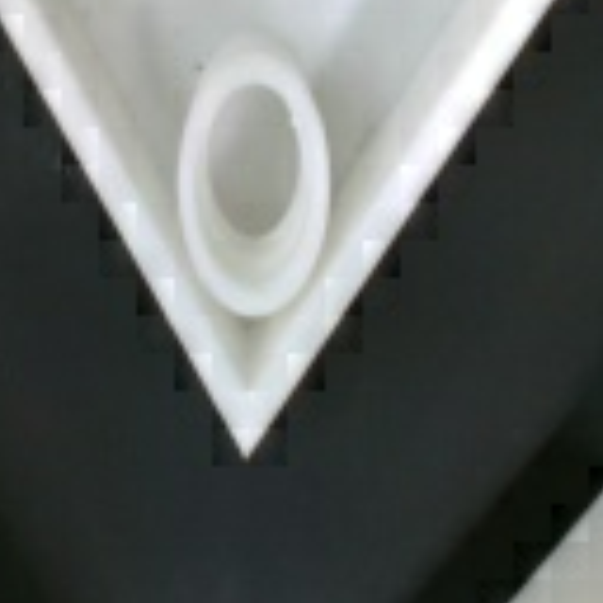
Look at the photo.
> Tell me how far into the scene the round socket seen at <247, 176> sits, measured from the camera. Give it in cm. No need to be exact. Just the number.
19
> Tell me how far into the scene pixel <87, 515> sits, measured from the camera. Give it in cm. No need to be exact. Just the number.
20
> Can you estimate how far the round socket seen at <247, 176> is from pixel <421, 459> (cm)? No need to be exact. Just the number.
6
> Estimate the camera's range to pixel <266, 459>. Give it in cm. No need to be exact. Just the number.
20
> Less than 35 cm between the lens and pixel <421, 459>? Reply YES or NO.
YES.
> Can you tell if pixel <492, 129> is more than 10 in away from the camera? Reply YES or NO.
NO.
